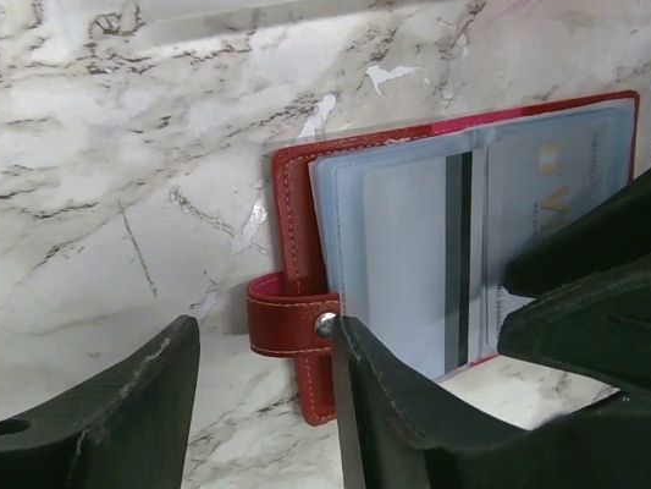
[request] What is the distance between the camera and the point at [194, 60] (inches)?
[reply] 6.1 in
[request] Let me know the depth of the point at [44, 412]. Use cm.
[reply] 7.8 cm
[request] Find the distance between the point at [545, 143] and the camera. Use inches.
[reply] 8.0 in
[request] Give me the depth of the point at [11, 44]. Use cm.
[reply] 13.4 cm
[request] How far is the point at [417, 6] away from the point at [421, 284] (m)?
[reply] 0.094 m
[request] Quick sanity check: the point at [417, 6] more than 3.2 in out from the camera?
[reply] Yes
